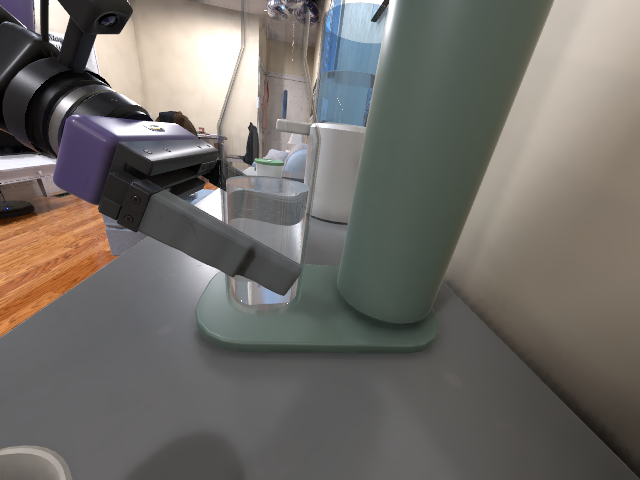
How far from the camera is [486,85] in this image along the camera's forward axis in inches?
5.40

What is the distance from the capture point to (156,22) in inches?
148.22

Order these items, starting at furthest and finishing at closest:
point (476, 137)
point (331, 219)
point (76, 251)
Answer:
1. point (76, 251)
2. point (331, 219)
3. point (476, 137)

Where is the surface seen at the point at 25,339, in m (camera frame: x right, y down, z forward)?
(-0.218, 0.074, 0.173)

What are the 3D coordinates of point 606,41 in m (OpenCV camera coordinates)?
(0.231, -0.160, 0.188)

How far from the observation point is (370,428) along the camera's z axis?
0.487ft

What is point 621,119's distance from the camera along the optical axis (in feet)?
0.577

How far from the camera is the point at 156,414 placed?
0.140 meters

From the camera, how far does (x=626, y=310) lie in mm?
165

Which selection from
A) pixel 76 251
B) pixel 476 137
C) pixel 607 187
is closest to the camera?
pixel 476 137

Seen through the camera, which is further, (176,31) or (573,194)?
(176,31)

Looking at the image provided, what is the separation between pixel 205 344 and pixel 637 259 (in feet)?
1.056

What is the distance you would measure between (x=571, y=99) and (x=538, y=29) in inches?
4.84

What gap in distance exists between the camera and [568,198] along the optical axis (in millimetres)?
205

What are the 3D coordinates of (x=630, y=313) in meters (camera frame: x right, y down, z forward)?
(0.217, 0.051, 0.163)

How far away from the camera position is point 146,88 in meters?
4.103

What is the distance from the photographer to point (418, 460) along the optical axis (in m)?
0.136

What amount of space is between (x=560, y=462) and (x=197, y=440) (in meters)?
0.219

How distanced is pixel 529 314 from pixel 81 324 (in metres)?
0.403

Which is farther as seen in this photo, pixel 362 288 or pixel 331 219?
pixel 331 219

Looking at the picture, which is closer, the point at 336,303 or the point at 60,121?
the point at 60,121

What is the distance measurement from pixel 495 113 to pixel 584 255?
0.483 ft

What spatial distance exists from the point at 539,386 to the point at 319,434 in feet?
0.619
